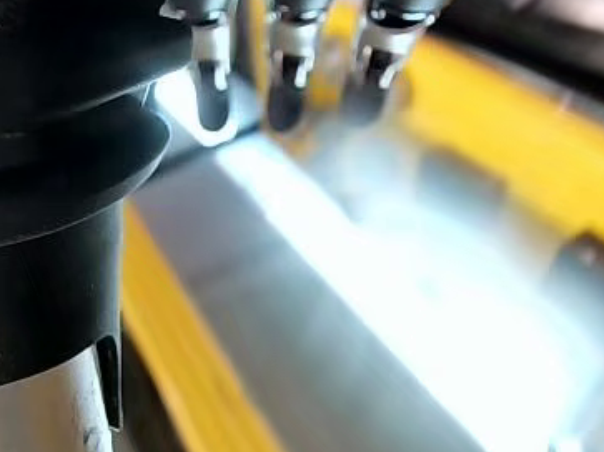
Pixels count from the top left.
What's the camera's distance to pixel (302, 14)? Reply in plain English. Looking through the camera, pixel (302, 14) is about 5.3 in away.
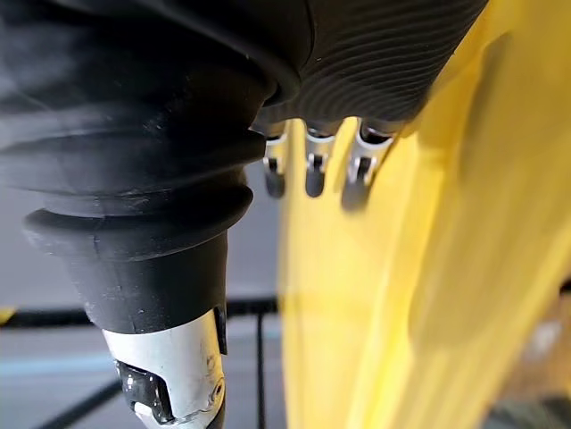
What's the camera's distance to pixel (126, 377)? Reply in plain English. Looking through the camera, pixel (126, 377) is about 3.2 in away.
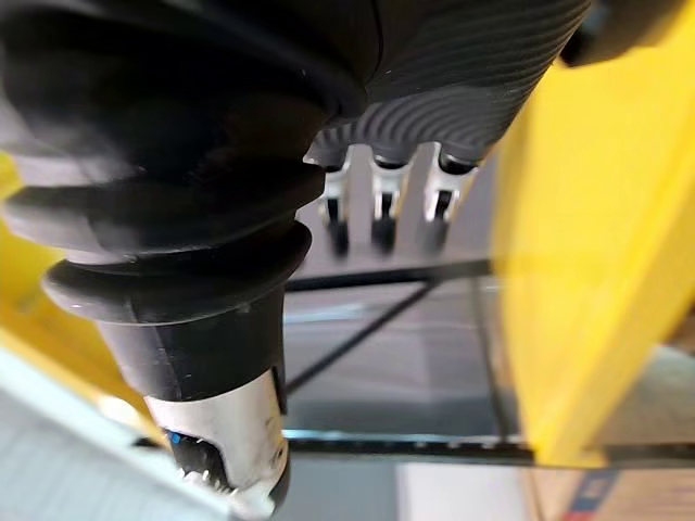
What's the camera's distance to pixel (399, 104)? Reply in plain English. Looking through the camera, pixel (399, 104) is about 3.6 in away.
